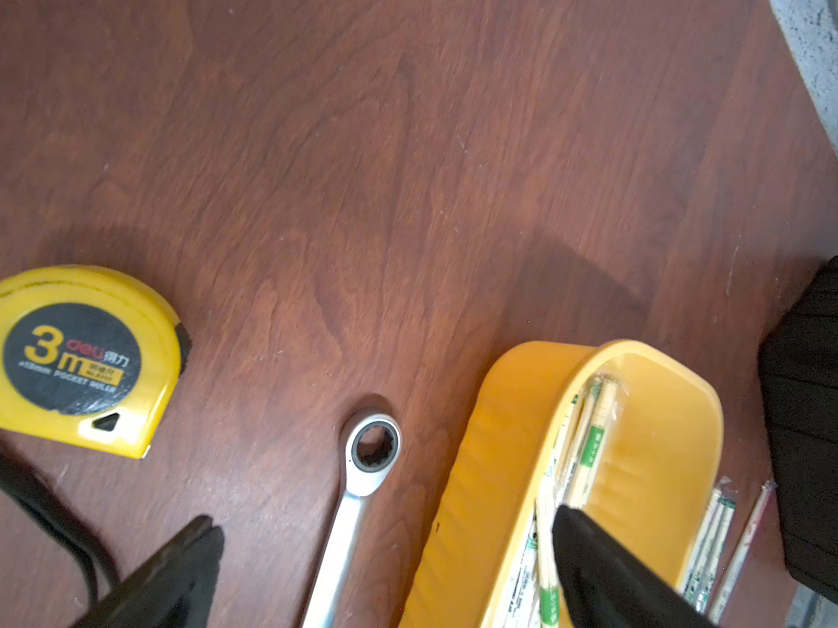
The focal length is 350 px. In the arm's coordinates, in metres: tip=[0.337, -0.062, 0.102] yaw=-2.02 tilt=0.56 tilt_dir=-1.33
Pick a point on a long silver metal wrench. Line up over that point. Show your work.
Long silver metal wrench: pixel (365, 465)
Spot straight below the gripper: (316, 405)
Error right in the image ≈ 0.022 m
Error up in the image ≈ -0.030 m
Image right, in the arm's axes = (cos(yaw), sin(yaw)) = (cos(-2.02), sin(-2.02)) = (-0.434, -0.901)
Image up, in the arm's axes = (-sin(yaw), cos(yaw)) = (0.901, -0.434)
Move = error right × image right + error up × image up = 0.022 × (-0.434, -0.901) + (-0.030) × (0.901, -0.434) = (-0.037, -0.007) m
New position = tip + move = (0.337, -0.062) + (-0.037, -0.007) = (0.300, -0.069) m
Length of the move = √((-0.037)² + (-0.007)²) = 0.038 m
Lined up before the move (within 0.02 m)? 0.038 ≥ 0.02, so no
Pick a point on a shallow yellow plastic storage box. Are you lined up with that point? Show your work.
Shallow yellow plastic storage box: pixel (652, 489)
Spot straight below the gripper: (316, 405)
Error right in the image ≈ 0.232 m
Error up in the image ≈ -0.085 m
Image right, in the arm's axes = (cos(yaw), sin(yaw)) = (cos(-2.02), sin(-2.02)) = (-0.434, -0.901)
Image up, in the arm's axes = (-sin(yaw), cos(yaw)) = (0.901, -0.434)
Move = error right × image right + error up × image up = 0.232 × (-0.434, -0.901) + (-0.085) × (0.901, -0.434) = (-0.177, -0.172) m
New position = tip + move = (0.337, -0.062) + (-0.177, -0.172) = (0.160, -0.234) m
Length of the move = √((-0.177)² + (-0.172)²) = 0.247 m
Lined up (within 0.02 m)? 0.247 ≥ 0.02, so no
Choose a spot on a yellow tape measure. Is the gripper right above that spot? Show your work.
Yellow tape measure: pixel (69, 354)
Spot straight below the gripper: (316, 405)
Error right in the image ≈ -0.084 m
Error up in the image ≈ 0.037 m
Image right, in the arm's axes = (cos(yaw), sin(yaw)) = (cos(-2.02), sin(-2.02)) = (-0.434, -0.901)
Image up, in the arm's axes = (-sin(yaw), cos(yaw)) = (0.901, -0.434)
Move = error right × image right + error up × image up = -0.084 × (-0.434, -0.901) + 0.037 × (0.901, -0.434) = (0.070, 0.060) m
New position = tip + move = (0.337, -0.062) + (0.070, 0.060) = (0.407, -0.002) m
Length of the move = √(0.070² + 0.060²) = 0.092 m
Lined up (within 0.02 m)? 0.092 ≥ 0.02, so no
